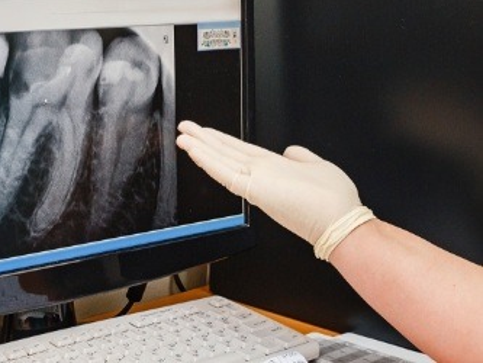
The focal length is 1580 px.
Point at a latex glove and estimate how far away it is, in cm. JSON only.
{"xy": [282, 185], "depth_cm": 134.8}
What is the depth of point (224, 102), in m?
1.52
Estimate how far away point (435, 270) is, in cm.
127.3
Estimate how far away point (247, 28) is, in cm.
152.0
